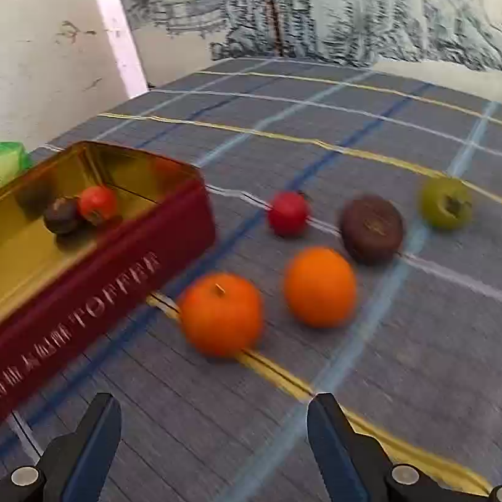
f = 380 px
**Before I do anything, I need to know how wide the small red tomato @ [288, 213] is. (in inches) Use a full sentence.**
The estimated width of the small red tomato @ [288, 213] is 1.0 inches.

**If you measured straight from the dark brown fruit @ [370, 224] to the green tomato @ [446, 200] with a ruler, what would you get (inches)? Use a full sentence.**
Between the dark brown fruit @ [370, 224] and the green tomato @ [446, 200], the distance is 2.4 inches.

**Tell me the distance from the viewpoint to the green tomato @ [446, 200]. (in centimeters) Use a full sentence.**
Looking through the camera, the green tomato @ [446, 200] is about 19.8 centimeters away.

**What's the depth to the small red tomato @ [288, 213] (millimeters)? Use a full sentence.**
The small red tomato @ [288, 213] appears at a camera distance of 226 millimeters.

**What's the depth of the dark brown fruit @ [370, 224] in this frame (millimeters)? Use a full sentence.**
The distance between the lens and the dark brown fruit @ [370, 224] is 198 millimeters.

